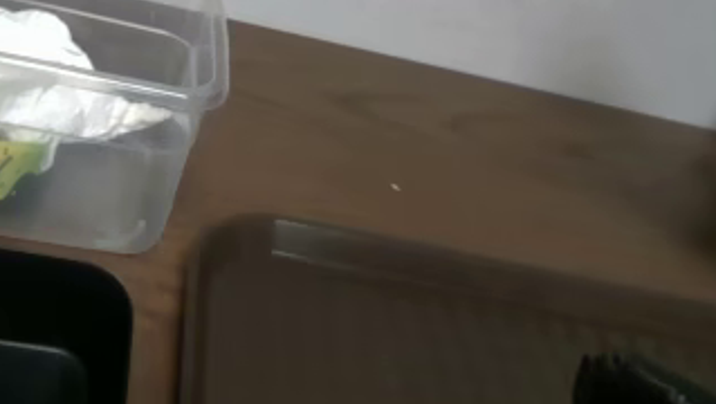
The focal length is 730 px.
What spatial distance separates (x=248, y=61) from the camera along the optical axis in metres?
0.54

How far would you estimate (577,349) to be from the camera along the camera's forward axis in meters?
0.40

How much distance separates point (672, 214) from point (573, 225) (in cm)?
10.9

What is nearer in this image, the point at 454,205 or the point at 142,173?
the point at 142,173

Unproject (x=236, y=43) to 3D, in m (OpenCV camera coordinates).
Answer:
(-0.096, -0.125, 0.560)

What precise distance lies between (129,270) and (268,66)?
0.26m

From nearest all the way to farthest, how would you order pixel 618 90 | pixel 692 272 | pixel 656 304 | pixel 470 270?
pixel 470 270 < pixel 656 304 < pixel 692 272 < pixel 618 90

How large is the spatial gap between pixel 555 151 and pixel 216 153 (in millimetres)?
285

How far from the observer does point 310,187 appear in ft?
1.43

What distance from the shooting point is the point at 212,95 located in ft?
0.97

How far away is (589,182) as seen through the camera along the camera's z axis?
0.57 metres

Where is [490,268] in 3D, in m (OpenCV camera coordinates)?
(0.070, 0.035, 0.424)

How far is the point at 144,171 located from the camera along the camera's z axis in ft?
1.03

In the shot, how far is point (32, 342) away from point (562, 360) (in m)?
0.25

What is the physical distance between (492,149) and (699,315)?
0.17 meters

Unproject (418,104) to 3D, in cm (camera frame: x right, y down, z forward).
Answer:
(4.5, -7.7, 58.0)

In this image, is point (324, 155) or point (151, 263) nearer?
point (151, 263)

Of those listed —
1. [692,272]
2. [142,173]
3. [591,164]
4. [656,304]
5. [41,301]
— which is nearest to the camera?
[41,301]

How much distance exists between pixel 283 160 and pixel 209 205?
0.252 feet

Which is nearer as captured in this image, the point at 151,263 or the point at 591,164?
the point at 151,263

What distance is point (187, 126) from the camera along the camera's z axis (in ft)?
0.99

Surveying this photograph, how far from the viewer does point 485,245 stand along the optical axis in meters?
0.45

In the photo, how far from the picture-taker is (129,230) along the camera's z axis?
333mm
